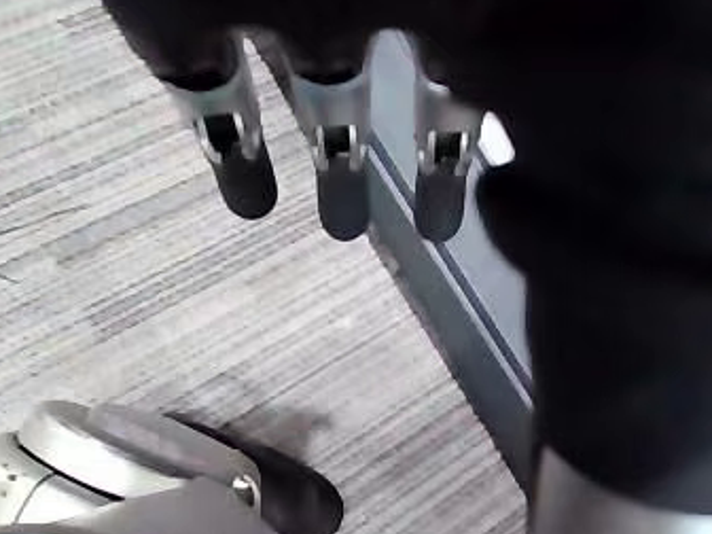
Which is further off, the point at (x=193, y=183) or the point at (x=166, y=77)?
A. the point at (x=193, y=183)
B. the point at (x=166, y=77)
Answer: A.
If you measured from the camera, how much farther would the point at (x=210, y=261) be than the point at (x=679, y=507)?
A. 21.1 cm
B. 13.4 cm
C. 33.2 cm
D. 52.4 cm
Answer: D.
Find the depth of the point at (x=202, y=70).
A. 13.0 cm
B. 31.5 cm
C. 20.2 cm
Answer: A.
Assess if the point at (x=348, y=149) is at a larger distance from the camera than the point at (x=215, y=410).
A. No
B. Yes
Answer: A.
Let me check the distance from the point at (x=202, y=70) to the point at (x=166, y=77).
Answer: 1.0 cm.
